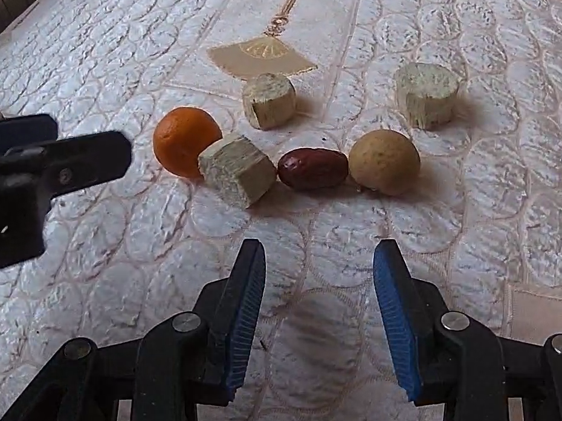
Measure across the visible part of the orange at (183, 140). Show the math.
Actual span ≈ 3.1 cm
Opposite edges: (168, 170), (201, 109)
Span in the image = √((201 − 168)² + (170 − 109)²) = 69 px
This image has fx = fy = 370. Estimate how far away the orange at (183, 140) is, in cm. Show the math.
Distance from the camera = focal length × actual span ÷ span in the image = 370 × 3.1 ÷ 69 = 16.6 cm
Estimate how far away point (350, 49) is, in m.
0.218
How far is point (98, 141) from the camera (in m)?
0.118
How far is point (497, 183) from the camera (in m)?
0.150
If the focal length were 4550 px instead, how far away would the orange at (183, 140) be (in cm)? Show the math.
Distance from the camera = focal length × actual span ÷ span in the image = 4550 × 3.1 ÷ 69 = 204.4 cm
